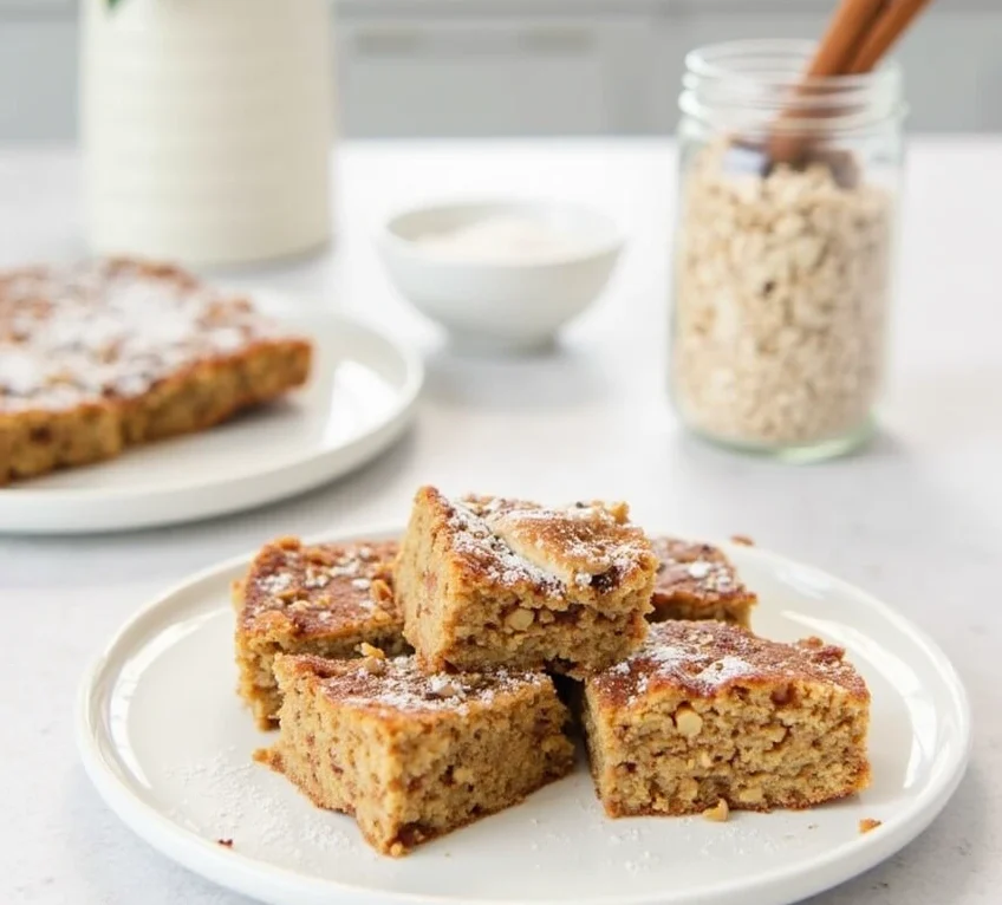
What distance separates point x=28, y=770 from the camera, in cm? 65.7 cm, roughly.
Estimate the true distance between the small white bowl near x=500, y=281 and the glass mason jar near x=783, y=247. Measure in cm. About 14.3 cm.
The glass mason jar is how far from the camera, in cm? It's about 81.0 cm away.
